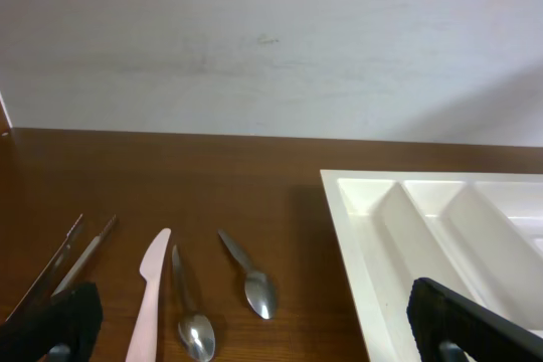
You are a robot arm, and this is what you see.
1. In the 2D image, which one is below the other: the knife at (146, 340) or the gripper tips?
In the 2D image, the knife at (146, 340) is below the gripper tips.
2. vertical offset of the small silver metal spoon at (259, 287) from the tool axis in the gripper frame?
Go 13.7cm down.
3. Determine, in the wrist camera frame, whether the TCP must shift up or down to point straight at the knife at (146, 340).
Looks like down.
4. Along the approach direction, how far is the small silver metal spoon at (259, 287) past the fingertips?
14.6cm.
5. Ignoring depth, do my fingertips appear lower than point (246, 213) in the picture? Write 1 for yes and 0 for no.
1.
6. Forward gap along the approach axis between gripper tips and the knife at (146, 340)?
10.7cm ahead.
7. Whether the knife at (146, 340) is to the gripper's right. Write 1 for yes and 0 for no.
0
